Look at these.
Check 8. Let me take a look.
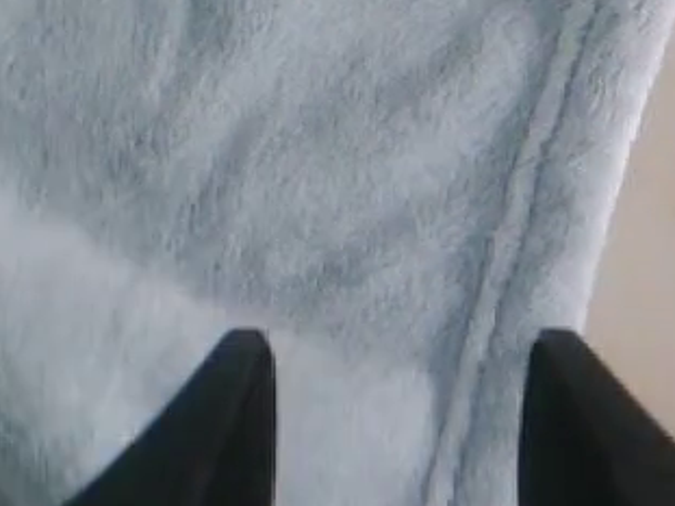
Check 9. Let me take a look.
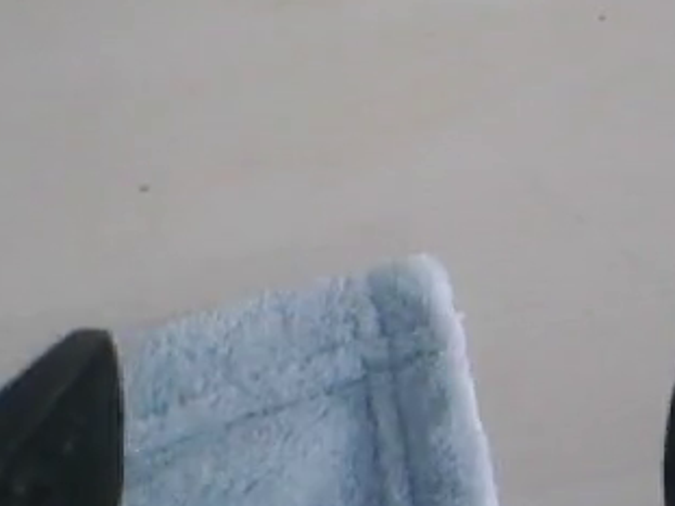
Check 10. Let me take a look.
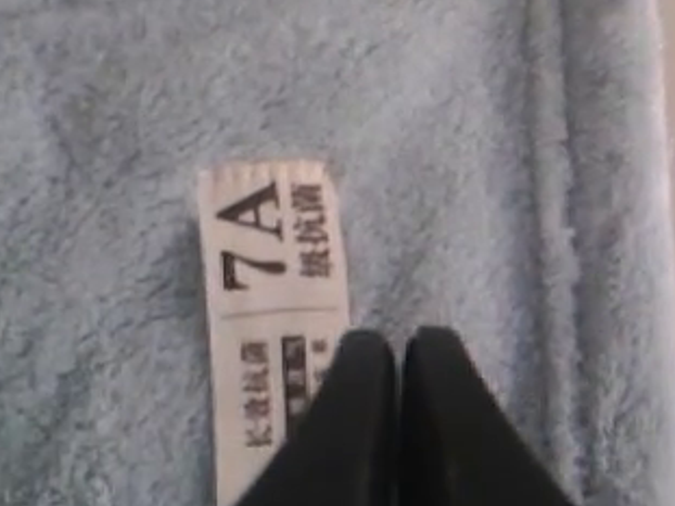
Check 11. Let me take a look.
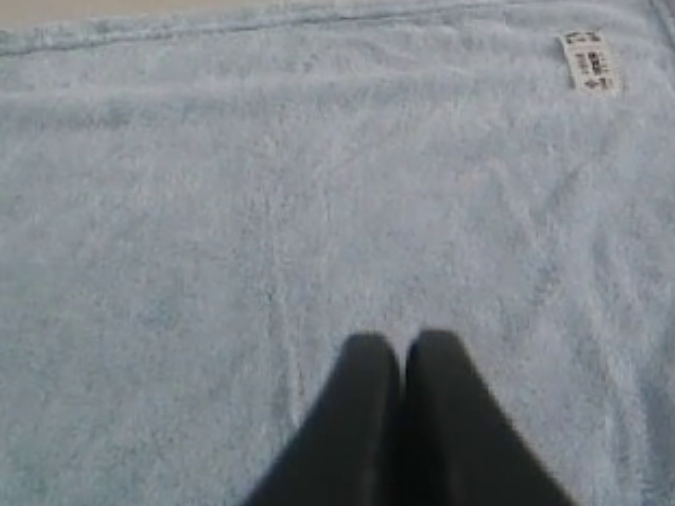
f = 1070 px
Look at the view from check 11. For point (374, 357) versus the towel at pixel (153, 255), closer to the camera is point (374, 357).
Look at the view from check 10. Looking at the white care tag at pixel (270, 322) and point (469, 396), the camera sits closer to point (469, 396).
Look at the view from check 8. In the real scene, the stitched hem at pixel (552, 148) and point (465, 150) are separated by 1.9 centimetres, point to point.
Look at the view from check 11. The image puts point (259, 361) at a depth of 36.4 centimetres.
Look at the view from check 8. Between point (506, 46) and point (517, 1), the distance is 1.1 centimetres.
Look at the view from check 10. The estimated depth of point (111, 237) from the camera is 15.9 centimetres.
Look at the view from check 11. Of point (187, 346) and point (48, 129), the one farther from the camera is point (48, 129).
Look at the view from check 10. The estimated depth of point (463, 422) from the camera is 9.6 centimetres.
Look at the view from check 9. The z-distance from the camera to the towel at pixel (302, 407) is 22.1 centimetres.
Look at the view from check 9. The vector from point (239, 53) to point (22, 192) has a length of 5.8 centimetres.
